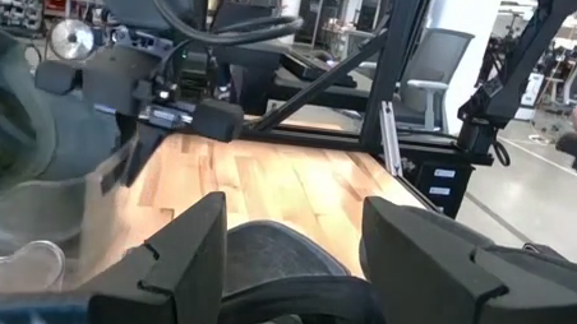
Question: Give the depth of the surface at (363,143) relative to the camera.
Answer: 88.9 cm or so.

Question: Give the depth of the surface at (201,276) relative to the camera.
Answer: 7.3 cm or so.

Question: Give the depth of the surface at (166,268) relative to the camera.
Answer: 6.5 cm or so.

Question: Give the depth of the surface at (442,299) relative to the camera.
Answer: 7.4 cm or so.

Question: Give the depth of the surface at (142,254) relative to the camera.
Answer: 6.9 cm or so.

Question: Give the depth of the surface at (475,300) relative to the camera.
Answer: 6.5 cm or so.

